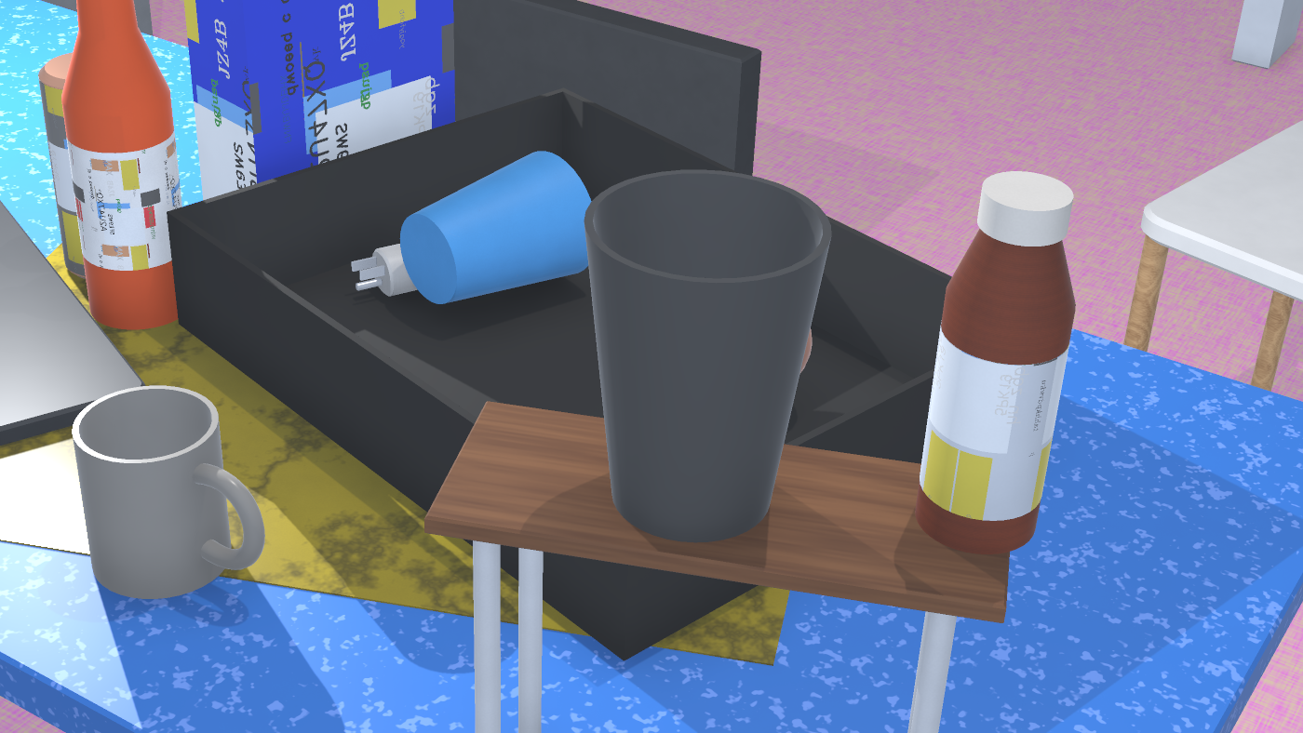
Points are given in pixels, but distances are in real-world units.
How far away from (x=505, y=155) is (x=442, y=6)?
109mm

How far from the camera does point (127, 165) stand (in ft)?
3.440

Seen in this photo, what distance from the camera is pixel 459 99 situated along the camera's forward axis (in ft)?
8.970

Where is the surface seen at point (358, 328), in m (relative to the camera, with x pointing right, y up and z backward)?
(-0.175, 0.023, -1.108)

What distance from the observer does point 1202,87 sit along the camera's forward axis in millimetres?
3585

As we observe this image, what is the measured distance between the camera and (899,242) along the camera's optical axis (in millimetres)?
2980

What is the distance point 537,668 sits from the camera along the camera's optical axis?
79.3cm

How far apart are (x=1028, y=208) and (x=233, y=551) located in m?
0.447

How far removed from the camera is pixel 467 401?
1045 millimetres

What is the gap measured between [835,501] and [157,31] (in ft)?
10.456

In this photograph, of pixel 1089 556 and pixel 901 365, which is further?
pixel 901 365

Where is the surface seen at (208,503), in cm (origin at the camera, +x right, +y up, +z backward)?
(-21.0, -6.5, -88.3)

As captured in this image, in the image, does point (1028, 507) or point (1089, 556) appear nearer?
point (1028, 507)

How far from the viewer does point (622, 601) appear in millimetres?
849

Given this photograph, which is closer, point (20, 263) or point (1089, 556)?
point (1089, 556)

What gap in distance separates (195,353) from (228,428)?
0.279 ft

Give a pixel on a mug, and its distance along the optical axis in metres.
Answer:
(160,499), 0.862 metres

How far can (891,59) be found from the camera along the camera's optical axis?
3648 mm
